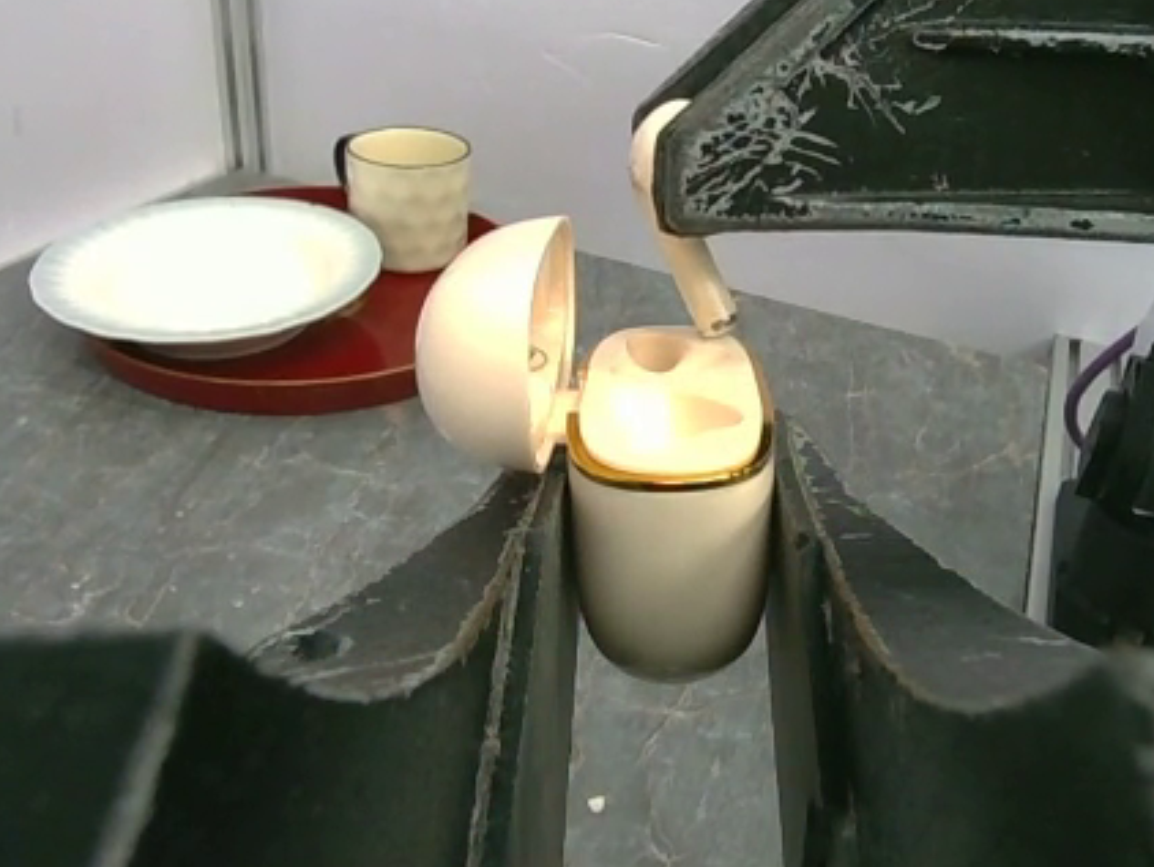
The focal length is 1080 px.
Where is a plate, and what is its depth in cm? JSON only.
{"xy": [203, 277], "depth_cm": 71.5}
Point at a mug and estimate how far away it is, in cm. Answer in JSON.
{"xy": [406, 176], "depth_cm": 74.3}
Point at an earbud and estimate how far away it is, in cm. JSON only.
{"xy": [690, 263], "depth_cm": 13.6}
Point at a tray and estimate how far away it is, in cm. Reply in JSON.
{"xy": [351, 362], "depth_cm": 66.5}
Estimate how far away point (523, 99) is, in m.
0.872
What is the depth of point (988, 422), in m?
0.697
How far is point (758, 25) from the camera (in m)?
0.140
